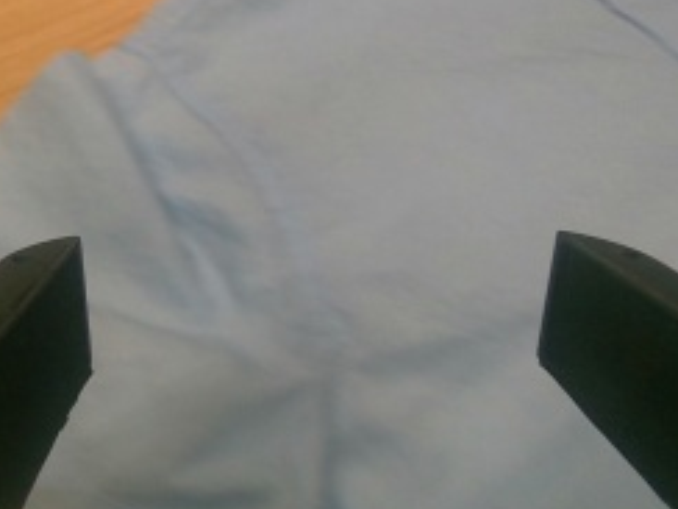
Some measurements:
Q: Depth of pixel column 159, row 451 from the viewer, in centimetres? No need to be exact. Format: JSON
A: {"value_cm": 15}
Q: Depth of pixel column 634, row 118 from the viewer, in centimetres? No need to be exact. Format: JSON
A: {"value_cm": 22}
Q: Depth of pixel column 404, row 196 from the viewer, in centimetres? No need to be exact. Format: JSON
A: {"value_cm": 19}
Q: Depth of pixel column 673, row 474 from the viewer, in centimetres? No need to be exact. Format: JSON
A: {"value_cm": 8}
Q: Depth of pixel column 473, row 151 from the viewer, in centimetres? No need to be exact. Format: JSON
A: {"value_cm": 20}
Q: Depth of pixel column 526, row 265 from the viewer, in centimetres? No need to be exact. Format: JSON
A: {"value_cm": 18}
